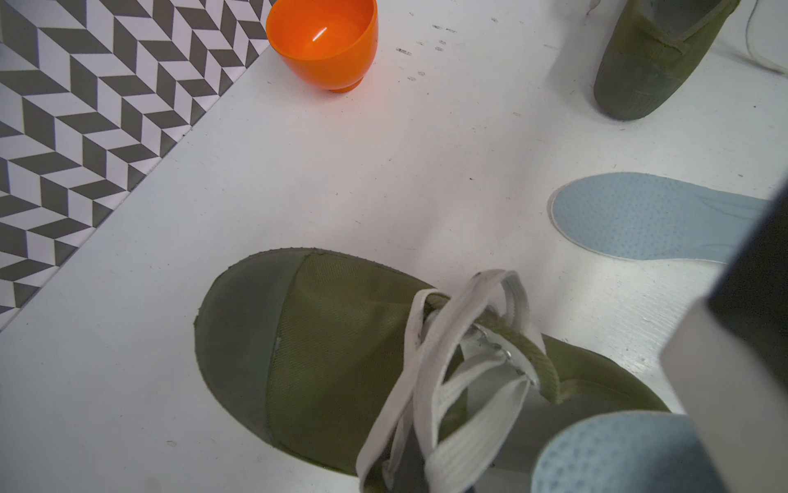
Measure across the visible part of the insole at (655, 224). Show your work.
Actual size ≈ 7.1 cm
Edge pixels: (650, 259), (662, 177)
Size in pixels = √((662 - 650)² + (259 - 177)²) = 83 px
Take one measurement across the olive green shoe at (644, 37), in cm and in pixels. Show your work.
Actual size ≈ 7.2 cm
Edge pixels: (618, 20), (693, 70)
Size in pixels = √((693 - 618)² + (70 - 20)²) = 90 px
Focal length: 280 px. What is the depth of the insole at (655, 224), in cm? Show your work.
Depth = focal length · actual size / size in pixels = 280 · 7.1 / 83 = 24.0 cm
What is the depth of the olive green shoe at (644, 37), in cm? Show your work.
Depth = focal length · actual size / size in pixels = 280 · 7.2 / 90 = 22.4 cm
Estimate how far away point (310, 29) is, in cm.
31.0
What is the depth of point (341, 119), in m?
0.303
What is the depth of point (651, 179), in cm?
24.2
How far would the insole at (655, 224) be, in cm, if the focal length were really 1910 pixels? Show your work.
Depth = focal length · actual size / size in pixels = 1910 · 7.1 / 83 = 163.4 cm
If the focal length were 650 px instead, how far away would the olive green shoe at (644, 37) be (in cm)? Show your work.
Depth = focal length · actual size / size in pixels = 650 · 7.2 / 90 = 52.0 cm
